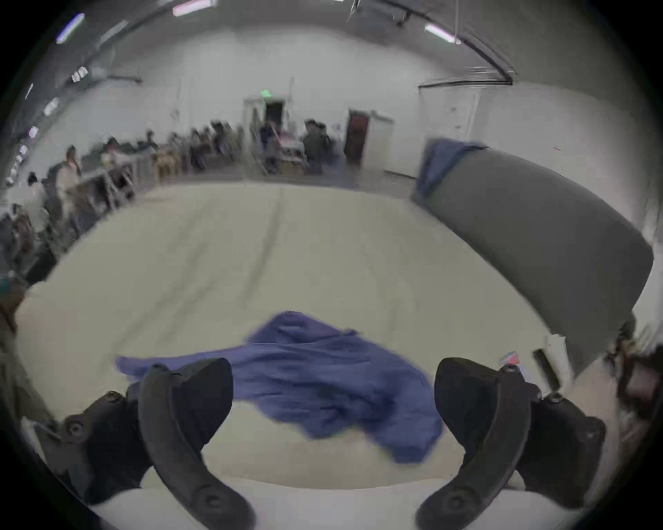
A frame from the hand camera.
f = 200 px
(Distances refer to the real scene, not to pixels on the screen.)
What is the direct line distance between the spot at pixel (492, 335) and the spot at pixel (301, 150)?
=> About 3.56 meters.
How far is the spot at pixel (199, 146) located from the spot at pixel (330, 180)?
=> About 3.30 meters.
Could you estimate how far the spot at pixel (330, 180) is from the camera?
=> About 4.10 meters.
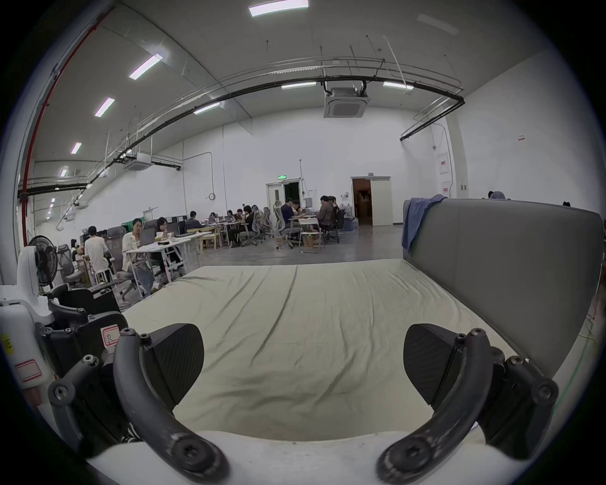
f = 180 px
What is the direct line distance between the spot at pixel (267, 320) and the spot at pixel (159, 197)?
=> About 11.03 meters.
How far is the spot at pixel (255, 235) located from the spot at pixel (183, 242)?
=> About 3.35 meters.
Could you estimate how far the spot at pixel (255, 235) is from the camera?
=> About 5.19 meters.
